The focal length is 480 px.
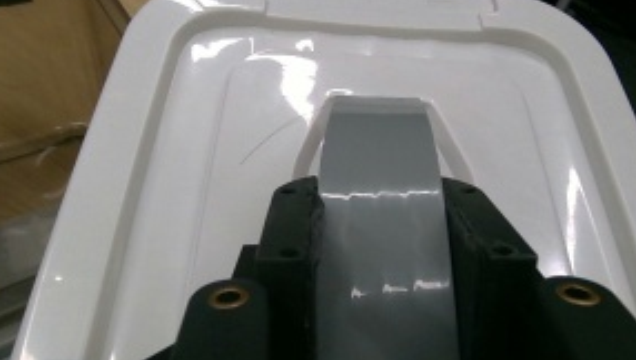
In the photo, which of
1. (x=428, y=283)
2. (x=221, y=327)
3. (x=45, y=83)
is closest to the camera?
(x=221, y=327)

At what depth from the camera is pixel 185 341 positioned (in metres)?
0.061

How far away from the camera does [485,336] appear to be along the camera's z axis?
0.249ft

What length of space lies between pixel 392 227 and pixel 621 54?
81.47 inches

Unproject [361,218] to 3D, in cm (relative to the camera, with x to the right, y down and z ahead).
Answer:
(0.8, 0.7, 9.1)

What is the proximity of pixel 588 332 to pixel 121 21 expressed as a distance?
275 mm

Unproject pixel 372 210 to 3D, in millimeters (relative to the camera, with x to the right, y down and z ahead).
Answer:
(10, 6, 92)

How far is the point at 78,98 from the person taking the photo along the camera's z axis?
36.9 centimetres

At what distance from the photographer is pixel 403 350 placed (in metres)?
0.079

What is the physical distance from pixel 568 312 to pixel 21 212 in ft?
1.158

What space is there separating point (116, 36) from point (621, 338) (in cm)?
28.5

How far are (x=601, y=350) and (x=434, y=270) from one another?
3.2 cm

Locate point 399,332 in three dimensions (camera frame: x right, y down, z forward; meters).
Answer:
(0.014, 0.026, 0.080)

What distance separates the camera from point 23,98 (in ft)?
1.150

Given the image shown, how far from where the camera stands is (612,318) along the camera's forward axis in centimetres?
6.3

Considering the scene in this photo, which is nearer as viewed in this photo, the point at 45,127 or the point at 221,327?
the point at 221,327

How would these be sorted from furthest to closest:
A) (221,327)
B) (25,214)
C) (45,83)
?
(45,83)
(25,214)
(221,327)

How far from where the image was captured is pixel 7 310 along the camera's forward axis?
0.163m

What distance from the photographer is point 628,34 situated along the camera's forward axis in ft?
6.015

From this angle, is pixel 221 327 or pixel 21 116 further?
pixel 21 116

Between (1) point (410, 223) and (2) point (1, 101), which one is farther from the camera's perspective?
(2) point (1, 101)

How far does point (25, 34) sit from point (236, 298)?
1.083ft

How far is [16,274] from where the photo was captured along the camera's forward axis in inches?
11.86
